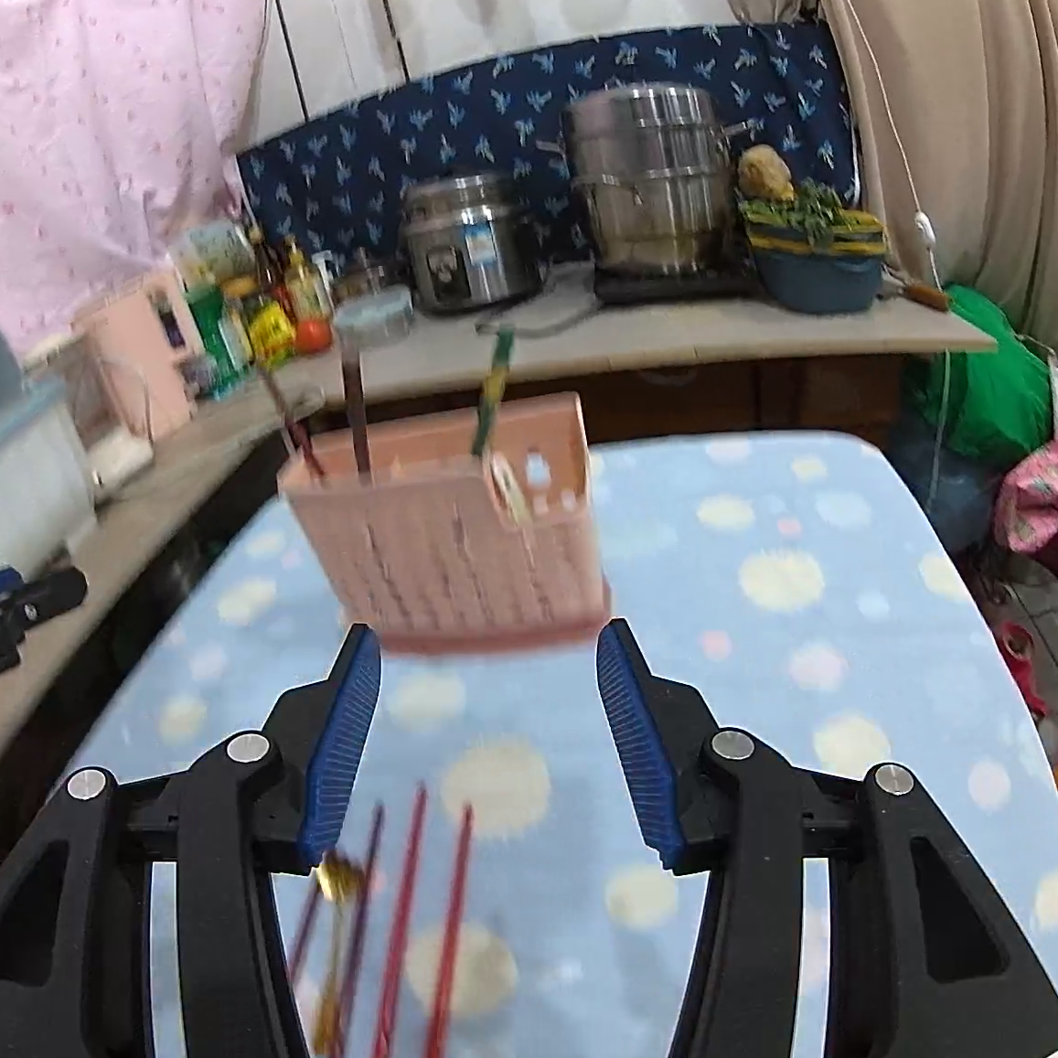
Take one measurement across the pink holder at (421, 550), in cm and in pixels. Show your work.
Actual size ≈ 15.9 cm
Edges: (425, 416), (460, 650)
Size in pixels = sqrt((460 - 425)^2 + (650 - 416)^2) = 237 px
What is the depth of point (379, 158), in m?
1.134
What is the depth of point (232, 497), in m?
0.798
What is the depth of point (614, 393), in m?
0.833
